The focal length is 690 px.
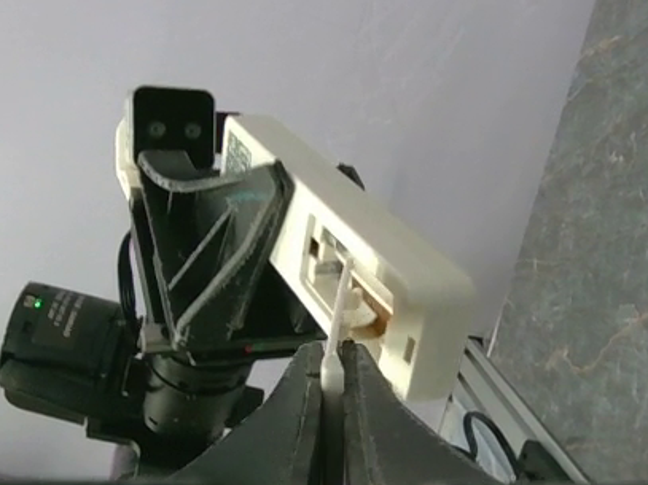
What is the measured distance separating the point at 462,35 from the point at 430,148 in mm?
116

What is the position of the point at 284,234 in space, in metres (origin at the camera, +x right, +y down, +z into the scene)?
(-0.013, -0.002, 0.225)

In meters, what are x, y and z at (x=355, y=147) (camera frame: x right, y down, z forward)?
(0.033, -0.098, 0.714)

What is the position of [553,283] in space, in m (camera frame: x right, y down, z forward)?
(0.205, 0.037, 0.607)

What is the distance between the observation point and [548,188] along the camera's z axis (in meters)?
0.660

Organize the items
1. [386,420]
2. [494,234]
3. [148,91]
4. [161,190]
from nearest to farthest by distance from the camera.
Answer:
[386,420] → [161,190] → [148,91] → [494,234]

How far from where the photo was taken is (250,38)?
68.2 centimetres

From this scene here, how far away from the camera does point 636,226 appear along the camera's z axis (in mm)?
501

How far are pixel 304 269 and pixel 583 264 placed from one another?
41.5 cm

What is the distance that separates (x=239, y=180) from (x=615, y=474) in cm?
35.9

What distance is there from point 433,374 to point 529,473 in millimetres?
431

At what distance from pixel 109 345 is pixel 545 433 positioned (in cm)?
37.6

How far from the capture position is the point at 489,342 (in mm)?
748

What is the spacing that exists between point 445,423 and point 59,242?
468 millimetres

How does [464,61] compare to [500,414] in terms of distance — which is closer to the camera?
[500,414]

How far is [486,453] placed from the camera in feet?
2.098

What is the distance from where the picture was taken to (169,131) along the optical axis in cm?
34.8

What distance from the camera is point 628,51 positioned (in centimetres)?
57.1

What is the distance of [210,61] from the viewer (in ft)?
2.242

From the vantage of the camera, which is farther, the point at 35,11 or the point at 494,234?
the point at 494,234

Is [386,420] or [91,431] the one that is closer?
[386,420]

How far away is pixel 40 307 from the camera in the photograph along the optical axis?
33.8cm

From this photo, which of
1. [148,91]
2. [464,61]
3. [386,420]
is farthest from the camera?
[464,61]
